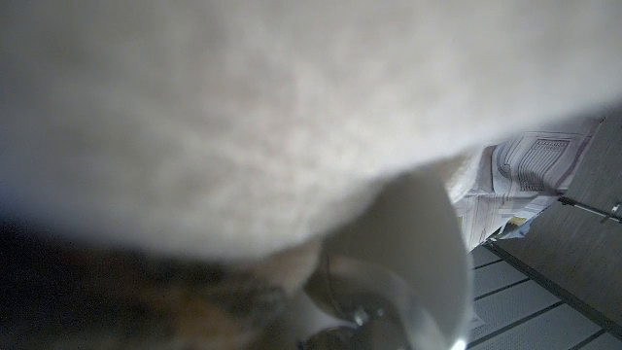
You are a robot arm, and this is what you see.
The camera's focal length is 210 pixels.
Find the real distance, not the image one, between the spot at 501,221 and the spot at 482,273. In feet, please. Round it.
4 ft
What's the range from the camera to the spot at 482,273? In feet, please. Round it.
5 ft
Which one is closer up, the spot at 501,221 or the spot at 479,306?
The spot at 501,221
